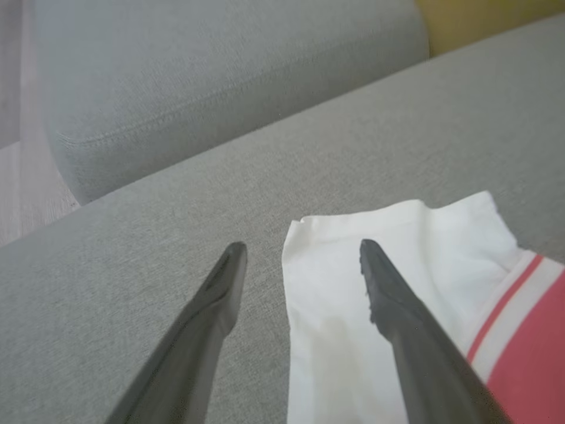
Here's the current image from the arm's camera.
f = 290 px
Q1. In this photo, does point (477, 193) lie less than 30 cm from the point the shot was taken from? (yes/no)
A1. yes

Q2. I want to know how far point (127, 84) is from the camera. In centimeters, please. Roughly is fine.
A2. 34

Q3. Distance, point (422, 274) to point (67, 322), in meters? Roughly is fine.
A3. 0.21

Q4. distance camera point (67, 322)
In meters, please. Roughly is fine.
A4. 0.17

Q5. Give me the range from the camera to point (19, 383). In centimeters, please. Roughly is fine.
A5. 16

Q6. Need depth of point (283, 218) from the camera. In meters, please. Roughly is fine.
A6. 0.19

